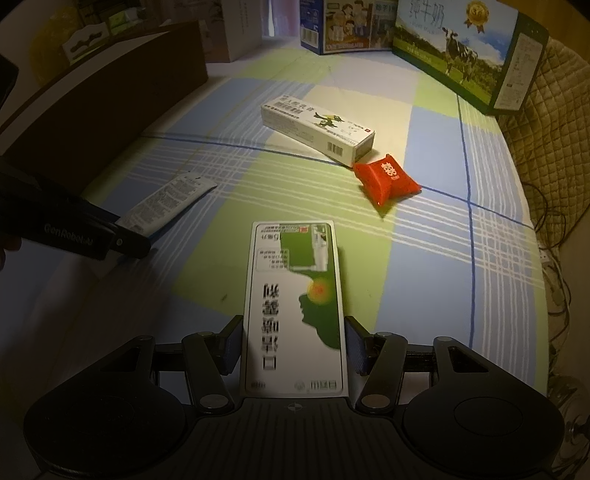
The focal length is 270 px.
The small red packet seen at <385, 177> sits 8.6 in from the camera.
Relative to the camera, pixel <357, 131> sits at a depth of 9.7 in.
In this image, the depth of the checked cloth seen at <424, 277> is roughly 7.6 in.
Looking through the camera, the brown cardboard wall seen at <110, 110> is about 9.8 in away.
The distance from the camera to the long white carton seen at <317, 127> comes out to 9.9 in.
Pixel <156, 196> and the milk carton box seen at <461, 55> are 19.6 in apart.
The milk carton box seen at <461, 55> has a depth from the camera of 11.9 in.
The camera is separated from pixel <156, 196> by 9.4 in.
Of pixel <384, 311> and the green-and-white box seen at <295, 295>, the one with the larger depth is pixel <384, 311>.
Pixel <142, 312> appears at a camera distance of 7.2 in.
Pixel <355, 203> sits 9.2 in from the camera.
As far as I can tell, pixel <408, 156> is 10.5 in from the camera.
